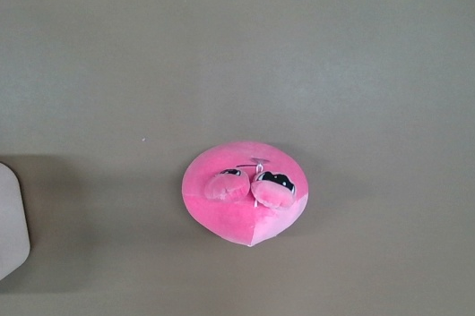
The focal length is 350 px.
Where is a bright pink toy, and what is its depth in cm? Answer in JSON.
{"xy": [244, 188], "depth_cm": 40.8}
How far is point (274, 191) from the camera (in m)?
0.415
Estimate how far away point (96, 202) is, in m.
0.611
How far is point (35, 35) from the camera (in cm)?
54.9
